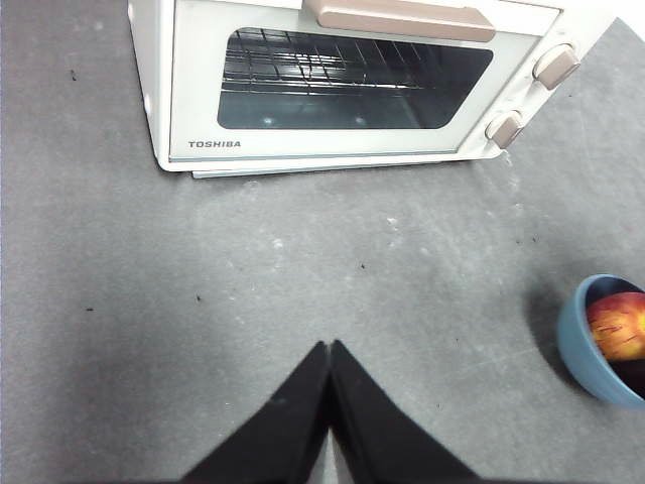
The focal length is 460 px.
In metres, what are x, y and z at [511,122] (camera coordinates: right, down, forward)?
(0.179, -0.118, 0.453)

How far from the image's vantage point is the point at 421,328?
0.400 metres

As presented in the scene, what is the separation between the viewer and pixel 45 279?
324 millimetres

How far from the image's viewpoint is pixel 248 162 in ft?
1.309

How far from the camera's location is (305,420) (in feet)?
0.278

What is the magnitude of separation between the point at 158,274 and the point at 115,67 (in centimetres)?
23.9

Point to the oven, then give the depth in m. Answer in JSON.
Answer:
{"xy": [333, 151], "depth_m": 0.426}

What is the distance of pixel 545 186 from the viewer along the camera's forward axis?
57.0 cm

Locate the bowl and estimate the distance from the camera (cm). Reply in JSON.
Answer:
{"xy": [576, 338], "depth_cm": 38.4}

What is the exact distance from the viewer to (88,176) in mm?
379

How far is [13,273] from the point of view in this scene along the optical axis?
1.049 feet

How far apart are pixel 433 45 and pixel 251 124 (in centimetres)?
15.3

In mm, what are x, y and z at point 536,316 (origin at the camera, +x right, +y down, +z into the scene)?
(202, 72, 449)

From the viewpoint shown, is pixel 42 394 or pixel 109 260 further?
pixel 109 260

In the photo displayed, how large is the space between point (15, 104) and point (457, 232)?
42.7 centimetres

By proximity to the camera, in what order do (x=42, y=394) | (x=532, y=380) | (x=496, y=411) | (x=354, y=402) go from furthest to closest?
(x=532, y=380), (x=496, y=411), (x=42, y=394), (x=354, y=402)

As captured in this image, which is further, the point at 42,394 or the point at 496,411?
the point at 496,411

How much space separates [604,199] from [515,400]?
0.341 meters

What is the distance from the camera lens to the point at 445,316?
41.6 cm
